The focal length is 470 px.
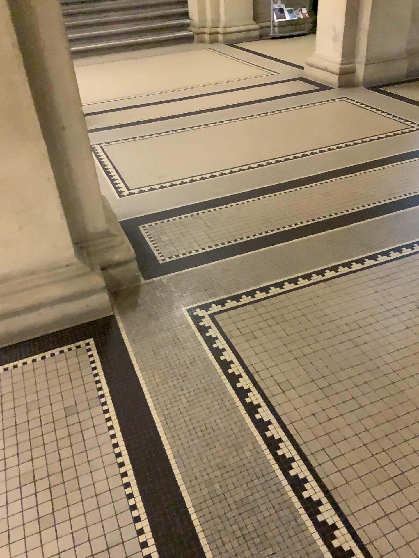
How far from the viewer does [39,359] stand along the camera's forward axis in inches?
78.6

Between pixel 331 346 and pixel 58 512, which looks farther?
pixel 331 346

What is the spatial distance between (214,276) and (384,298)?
84cm

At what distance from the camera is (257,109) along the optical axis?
4867mm

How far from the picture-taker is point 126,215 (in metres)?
3.07

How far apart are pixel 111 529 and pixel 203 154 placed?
3048 mm

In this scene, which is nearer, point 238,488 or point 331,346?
point 238,488

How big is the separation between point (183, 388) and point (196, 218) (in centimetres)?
141

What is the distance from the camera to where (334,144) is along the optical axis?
389 cm

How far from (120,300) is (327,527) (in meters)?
1.37

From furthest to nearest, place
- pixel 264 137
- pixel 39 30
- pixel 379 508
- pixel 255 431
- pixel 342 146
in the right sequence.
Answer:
pixel 264 137
pixel 342 146
pixel 39 30
pixel 255 431
pixel 379 508

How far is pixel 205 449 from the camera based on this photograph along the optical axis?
5.19 ft

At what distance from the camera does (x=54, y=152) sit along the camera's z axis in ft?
6.50

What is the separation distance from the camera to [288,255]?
8.43 ft

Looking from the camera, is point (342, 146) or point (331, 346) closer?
point (331, 346)

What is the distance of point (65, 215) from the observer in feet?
6.89

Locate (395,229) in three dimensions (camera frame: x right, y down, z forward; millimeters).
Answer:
(1081, -256, 2697)

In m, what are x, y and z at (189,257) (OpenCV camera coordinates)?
(-0.10, -0.09, 2.60)

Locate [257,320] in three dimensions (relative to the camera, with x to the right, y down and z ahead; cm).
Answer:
(22, 22, 212)

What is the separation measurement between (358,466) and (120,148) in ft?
11.1

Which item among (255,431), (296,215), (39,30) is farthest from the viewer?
(296,215)

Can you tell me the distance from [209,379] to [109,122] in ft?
12.1

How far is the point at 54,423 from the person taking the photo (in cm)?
171
